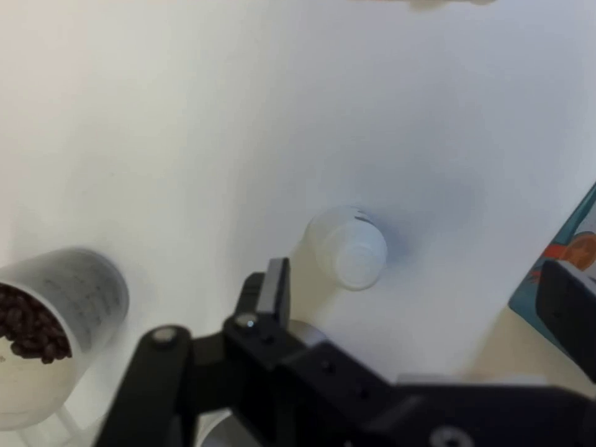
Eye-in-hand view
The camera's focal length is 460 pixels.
What is the distance between pixel column 130, row 140 and pixel column 179, row 201, measured point to point (cm)? Reply in plain English. Answer: Straight-line distance, pixel column 130, row 140 to pixel column 179, row 201: 4.6 centimeters.
Quick one: depth of pixel column 130, row 140 (cm)? Use a full sentence. Answer: The camera is separated from pixel column 130, row 140 by 28.5 centimeters.
So how far away from us is pixel column 254, row 80 in this picture (cm)? Use a full sentence. Answer: Pixel column 254, row 80 appears at a camera distance of 27.4 centimeters.
Find the depth of pixel column 179, row 201. Answer in cm. Use a full sentence. Answer: The depth of pixel column 179, row 201 is 29.1 centimeters.
